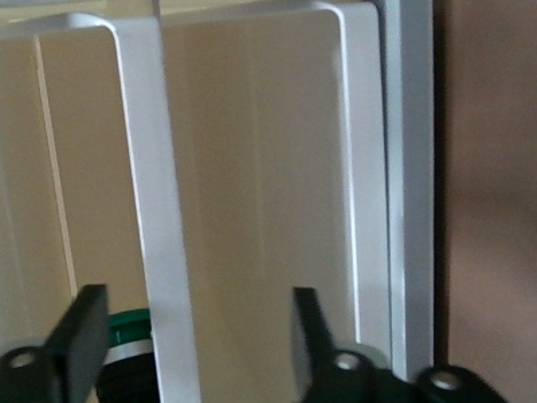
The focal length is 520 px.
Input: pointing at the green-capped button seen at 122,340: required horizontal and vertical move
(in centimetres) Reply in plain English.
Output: 3.3 cm left and 2.6 cm down, then it's aligned.
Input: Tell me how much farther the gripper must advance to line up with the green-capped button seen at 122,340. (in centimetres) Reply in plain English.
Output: Around 4.4 cm to go.
